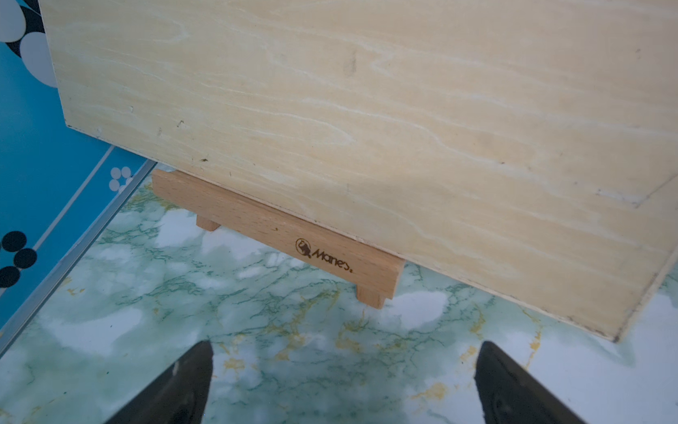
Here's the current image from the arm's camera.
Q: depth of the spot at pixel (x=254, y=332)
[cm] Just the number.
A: 18.4
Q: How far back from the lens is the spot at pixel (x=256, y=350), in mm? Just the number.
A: 177
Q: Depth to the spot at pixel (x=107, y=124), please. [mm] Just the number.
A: 223
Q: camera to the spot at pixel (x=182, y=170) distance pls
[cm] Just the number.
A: 20.6
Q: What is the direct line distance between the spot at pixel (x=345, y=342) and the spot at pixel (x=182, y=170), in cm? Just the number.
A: 16.7
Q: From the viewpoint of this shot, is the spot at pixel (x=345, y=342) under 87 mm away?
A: nope
